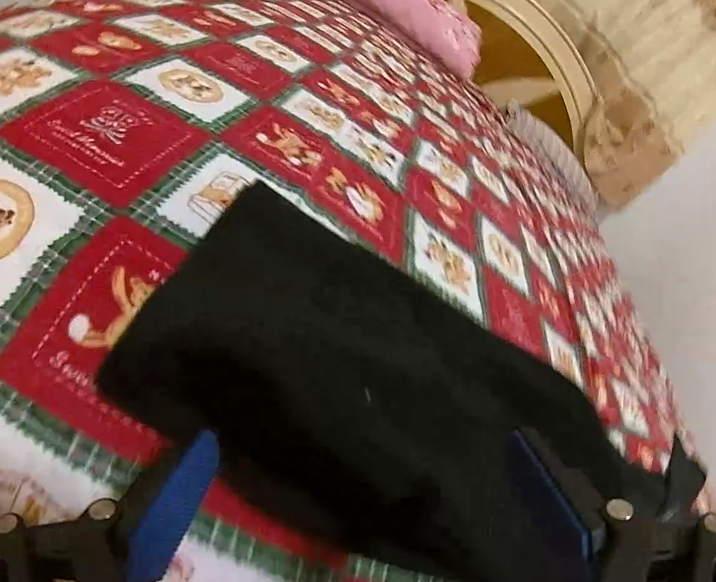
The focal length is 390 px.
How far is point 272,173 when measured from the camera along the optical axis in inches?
8.89

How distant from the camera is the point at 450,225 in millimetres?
344

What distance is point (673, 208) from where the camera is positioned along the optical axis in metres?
1.75

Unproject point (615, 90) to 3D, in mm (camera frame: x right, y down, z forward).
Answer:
(1330, -1085, 1483)

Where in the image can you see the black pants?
(346, 347)

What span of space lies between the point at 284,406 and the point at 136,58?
268 millimetres

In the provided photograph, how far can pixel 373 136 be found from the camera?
0.36m

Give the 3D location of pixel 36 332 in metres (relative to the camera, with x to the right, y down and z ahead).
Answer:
(-0.108, 0.011, 0.096)

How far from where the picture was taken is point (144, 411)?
4.23 inches

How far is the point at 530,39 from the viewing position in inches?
55.16

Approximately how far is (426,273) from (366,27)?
97.3 cm

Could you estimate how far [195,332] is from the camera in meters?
0.13

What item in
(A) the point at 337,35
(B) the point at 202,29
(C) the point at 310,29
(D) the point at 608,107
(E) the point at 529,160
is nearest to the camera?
(B) the point at 202,29

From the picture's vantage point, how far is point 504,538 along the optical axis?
0.498ft

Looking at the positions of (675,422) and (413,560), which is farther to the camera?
(675,422)

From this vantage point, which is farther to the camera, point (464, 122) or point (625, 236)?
point (625, 236)

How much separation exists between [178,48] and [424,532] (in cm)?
37.5

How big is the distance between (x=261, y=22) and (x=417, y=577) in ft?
1.90
